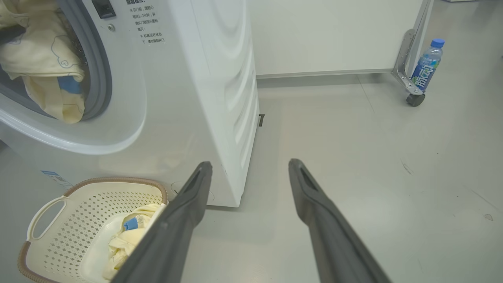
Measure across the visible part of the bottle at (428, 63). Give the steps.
Real size ≈ 6.7 cm
Endpoints: (419, 58), (436, 67)
Size in pixels = √((436 - 419)² + (67 - 58)²) = 19 px
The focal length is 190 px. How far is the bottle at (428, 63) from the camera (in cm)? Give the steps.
Depth = focal length · real size / size in pixels = 190 · 6.7 / 19 = 67.0 cm
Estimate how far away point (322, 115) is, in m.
0.738
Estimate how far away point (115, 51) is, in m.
0.260
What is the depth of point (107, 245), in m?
0.492
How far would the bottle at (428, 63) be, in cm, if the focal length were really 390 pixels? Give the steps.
Depth = focal length · real size / size in pixels = 390 · 6.7 / 19 = 137.5 cm
